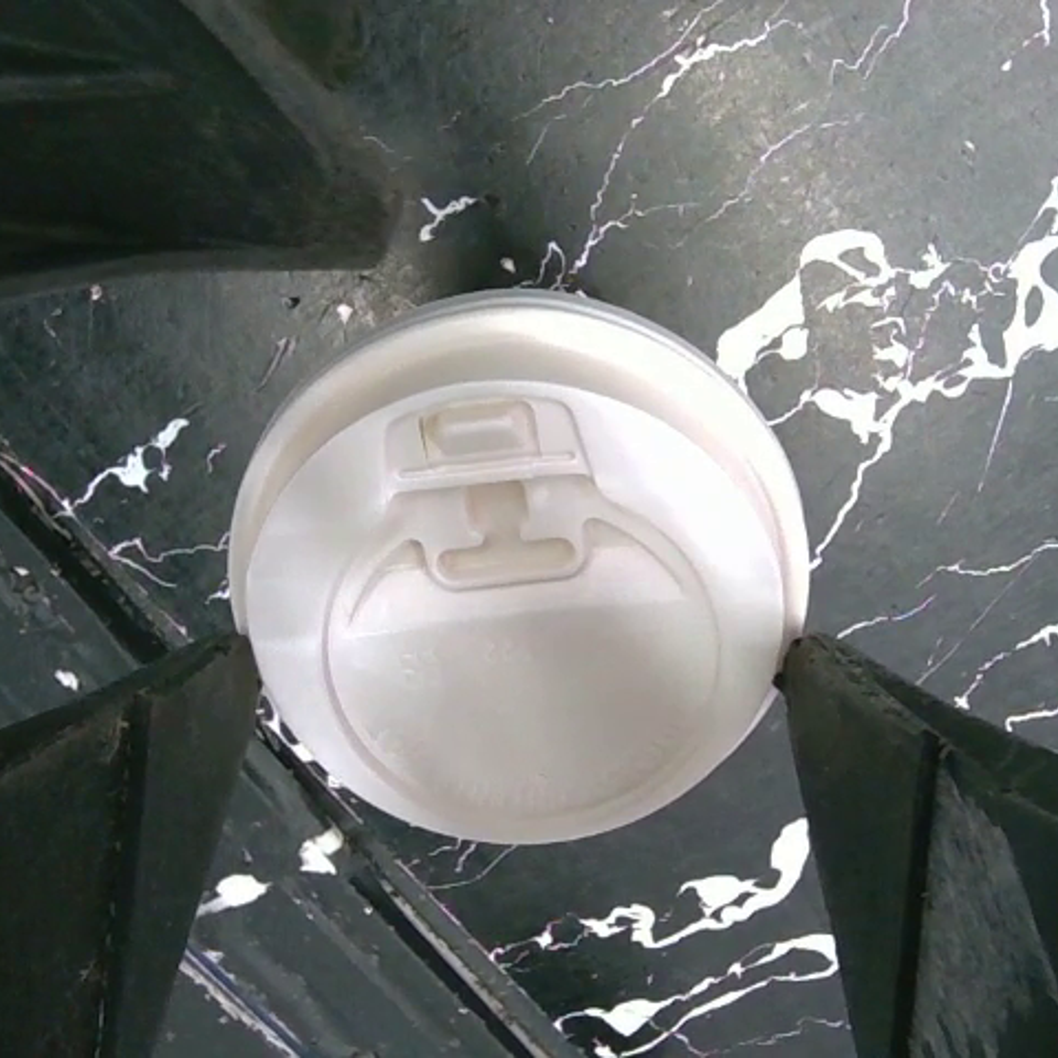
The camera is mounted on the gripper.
Tell me how wide the white lid @ [519, 541] is. Answer: Around 8 centimetres.
Checking: how far is the white lid @ [519, 541] from my camera right now? Answer: Around 13 centimetres.
